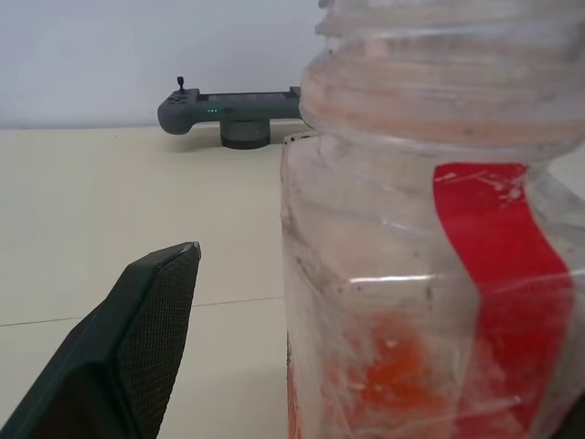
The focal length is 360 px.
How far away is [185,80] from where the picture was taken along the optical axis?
1.742 ft

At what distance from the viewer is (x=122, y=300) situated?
0.07m

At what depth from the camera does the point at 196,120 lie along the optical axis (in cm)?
43.1

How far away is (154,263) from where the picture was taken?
7.6cm

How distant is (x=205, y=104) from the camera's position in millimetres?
433

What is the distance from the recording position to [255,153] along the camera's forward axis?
1.472 ft

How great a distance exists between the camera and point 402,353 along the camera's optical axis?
0.08 meters

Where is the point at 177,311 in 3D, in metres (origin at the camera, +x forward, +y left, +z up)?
(0.082, 0.026, -0.021)

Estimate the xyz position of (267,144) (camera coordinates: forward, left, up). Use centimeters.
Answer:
(47.2, 3.2, 9.9)

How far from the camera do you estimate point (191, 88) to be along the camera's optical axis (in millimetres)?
488

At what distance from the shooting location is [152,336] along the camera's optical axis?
6.9 centimetres
